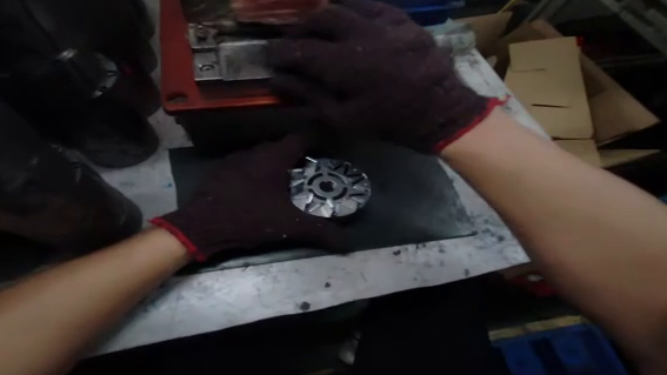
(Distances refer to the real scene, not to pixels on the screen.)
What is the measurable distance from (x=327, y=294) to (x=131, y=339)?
0.16 m

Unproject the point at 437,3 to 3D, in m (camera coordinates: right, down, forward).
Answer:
(0.117, -0.275, 0.425)

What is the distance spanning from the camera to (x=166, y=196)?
34.2cm

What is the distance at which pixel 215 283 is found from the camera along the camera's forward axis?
0.31 m

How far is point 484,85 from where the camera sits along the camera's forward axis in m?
0.47

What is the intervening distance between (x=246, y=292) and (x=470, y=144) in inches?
9.07

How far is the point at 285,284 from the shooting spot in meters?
0.31

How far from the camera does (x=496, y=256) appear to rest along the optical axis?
0.35 m

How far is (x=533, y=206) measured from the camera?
24.0cm

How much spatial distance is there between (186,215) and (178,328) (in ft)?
0.40

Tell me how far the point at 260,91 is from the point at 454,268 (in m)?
0.26

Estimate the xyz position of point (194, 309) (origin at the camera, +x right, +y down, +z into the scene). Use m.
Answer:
(-0.114, 0.132, 0.293)

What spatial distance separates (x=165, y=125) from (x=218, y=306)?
0.809 ft

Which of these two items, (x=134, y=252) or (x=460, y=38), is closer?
(x=134, y=252)

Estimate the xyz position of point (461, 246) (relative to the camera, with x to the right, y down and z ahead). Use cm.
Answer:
(11.6, 7.1, 35.4)

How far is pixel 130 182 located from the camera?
34.4 centimetres

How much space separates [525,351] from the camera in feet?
2.93

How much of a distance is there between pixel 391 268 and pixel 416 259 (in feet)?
0.09

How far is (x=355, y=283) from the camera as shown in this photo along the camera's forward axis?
1.057ft
